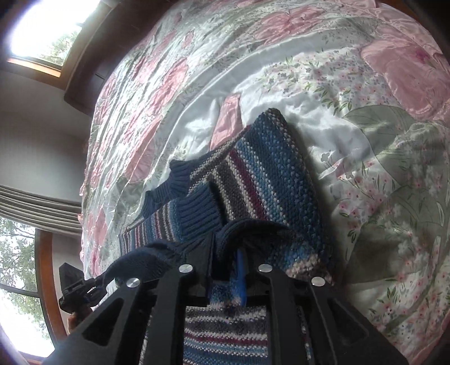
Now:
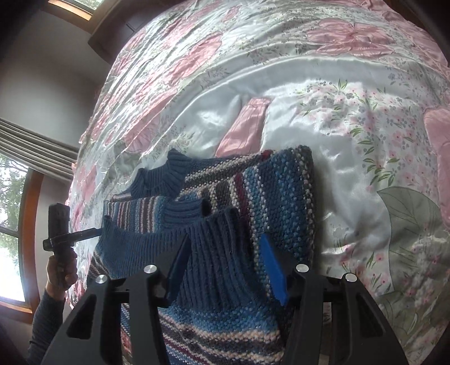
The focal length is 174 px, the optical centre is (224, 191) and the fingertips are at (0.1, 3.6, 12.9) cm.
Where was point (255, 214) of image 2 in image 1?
[253, 171]
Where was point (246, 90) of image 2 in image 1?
[219, 93]
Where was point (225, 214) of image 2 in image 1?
[231, 184]
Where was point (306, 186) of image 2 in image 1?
[283, 131]
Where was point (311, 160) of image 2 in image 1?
[281, 115]
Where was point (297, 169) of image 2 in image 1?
[272, 123]
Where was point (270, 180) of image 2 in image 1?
[256, 141]
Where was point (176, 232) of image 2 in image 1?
[193, 220]
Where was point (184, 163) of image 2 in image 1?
[186, 165]
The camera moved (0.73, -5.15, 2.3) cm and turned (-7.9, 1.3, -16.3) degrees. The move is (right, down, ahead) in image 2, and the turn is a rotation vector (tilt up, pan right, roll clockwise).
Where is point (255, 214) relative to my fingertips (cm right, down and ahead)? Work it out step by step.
In image 1: (253, 171)
Lens distortion: small
Corrected for the turn = (253, 171) rotated by (7.9, -1.3, 16.3) degrees = (258, 155)
Disparity in y = 155 - 214 = -59 px
Pixels from centre = 155 - 191 = -36 px
Depth = (focal length * move down - pixels from centre * move ahead) / disparity = (174 * (-5.15) - (-36) * 2.3) / (-59) = (-896.1 - (-82.8)) / (-59) = -813.3 / (-59) = 13.8 cm
Right of the camera = (x - centre x) * depth / focal length = (255 - 224) * 13.8 / 174 = 2.5 cm
Down from the camera = (y - centre y) * depth / focal length = (214 - 191) * 13.8 / 174 = 1.8 cm
Offset = (right, down, depth) - fingertips = (2.5, 1.8, 13.8) - (0.1, 3.6, 12.9) = (2.4, -1.8, 0.9) cm
Between the fingers? maybe
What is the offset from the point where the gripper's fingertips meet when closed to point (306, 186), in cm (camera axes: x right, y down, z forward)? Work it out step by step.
In image 1: (283, 131)
Lens distortion: small
Corrected for the turn = (283, 131) rotated by (7.9, -1.3, 16.3) degrees = (300, 123)
Disparity in y = 123 - 186 = -63 px
Pixels from centre = 123 - 191 = -68 px
Depth = (focal length * move down - pixels from centre * move ahead) / disparity = (174 * (-5.15) - (-68) * 2.3) / (-63) = (-896.1 - (-156.4)) / (-63) = -739.7 / (-63) = 11.7 cm
Right of the camera: about 6.0 cm
Down from the camera: about -0.4 cm
Offset = (right, down, depth) - fingertips = (6.0, -0.4, 11.7) - (0.1, 3.6, 12.9) = (5.9, -4.0, -1.2) cm
Between the fingers? no
